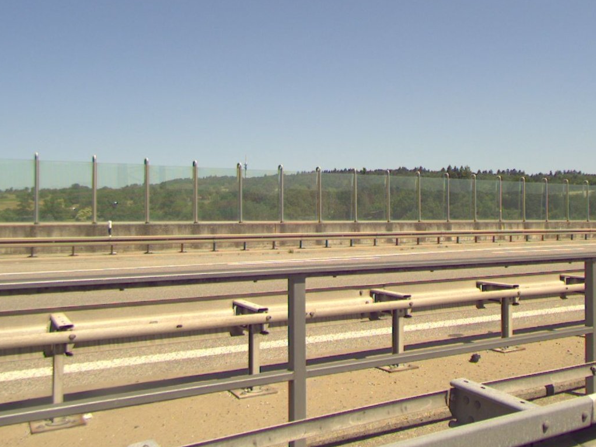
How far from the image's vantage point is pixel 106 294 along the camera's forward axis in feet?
33.8

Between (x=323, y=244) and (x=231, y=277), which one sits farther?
(x=323, y=244)

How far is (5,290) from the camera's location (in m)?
10.9

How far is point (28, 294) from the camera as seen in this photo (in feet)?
34.0

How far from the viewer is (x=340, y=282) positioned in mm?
11892

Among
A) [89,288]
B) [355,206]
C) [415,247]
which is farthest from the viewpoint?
[355,206]

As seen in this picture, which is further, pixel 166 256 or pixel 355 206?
pixel 355 206

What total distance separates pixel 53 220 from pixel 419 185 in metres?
17.6

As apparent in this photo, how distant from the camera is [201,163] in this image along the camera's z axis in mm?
24057

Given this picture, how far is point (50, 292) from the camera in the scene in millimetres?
10784

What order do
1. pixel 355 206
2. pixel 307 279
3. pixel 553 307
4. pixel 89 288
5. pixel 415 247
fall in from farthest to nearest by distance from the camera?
pixel 355 206 → pixel 415 247 → pixel 307 279 → pixel 89 288 → pixel 553 307

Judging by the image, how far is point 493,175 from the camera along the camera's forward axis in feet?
107

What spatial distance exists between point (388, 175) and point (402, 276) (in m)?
16.7

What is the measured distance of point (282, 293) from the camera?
1034cm

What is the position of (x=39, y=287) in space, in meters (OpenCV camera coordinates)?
(-5.04, 1.19, 11.49)

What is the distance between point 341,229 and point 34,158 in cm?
1279

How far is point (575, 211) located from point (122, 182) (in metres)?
38.4

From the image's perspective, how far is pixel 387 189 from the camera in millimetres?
28799

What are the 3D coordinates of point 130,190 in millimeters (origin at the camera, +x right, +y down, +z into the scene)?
(-15614, -2994, 54085)

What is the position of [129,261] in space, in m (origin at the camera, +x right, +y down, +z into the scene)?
(-5.12, 1.11, 17.78)

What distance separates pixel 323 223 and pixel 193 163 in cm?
670

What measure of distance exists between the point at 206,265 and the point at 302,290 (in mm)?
5612

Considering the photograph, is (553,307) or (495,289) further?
(553,307)
